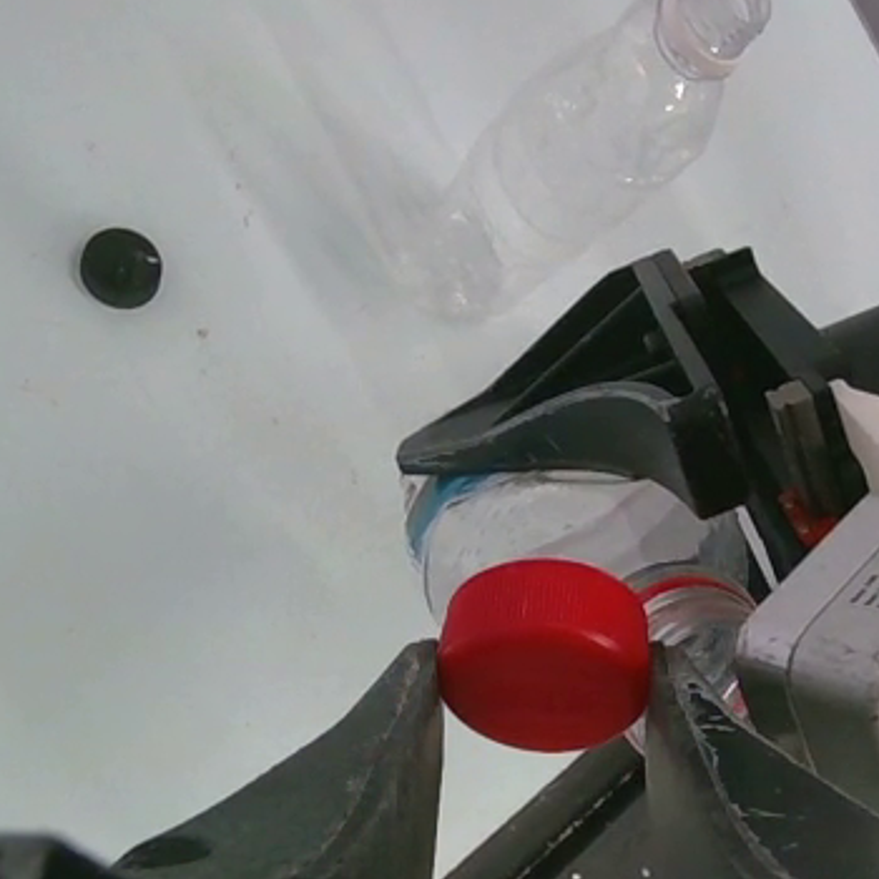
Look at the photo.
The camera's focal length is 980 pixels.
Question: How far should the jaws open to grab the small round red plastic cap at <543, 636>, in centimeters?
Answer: 3.0 centimeters

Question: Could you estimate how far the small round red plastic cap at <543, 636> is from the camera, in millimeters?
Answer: 135 millimeters

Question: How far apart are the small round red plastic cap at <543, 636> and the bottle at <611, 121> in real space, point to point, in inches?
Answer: 10.0 inches

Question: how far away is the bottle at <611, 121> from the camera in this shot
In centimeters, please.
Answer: 33.4 centimeters

